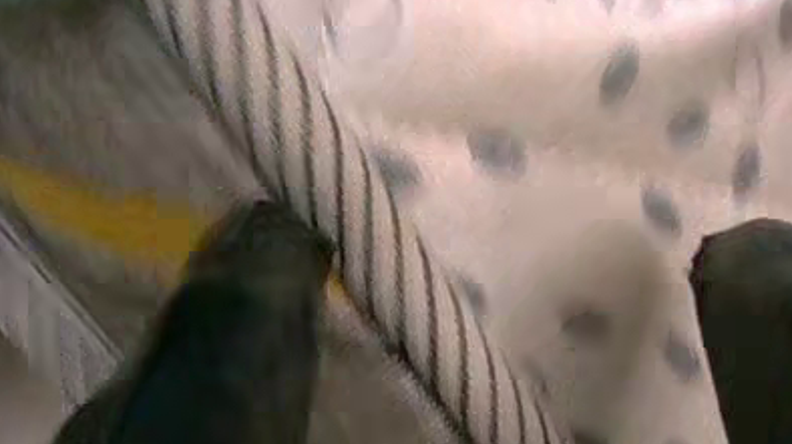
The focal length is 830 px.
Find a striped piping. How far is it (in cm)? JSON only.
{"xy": [310, 159], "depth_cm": 9.3}
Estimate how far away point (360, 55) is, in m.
0.096
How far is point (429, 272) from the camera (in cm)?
9.9
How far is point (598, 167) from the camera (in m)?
0.111
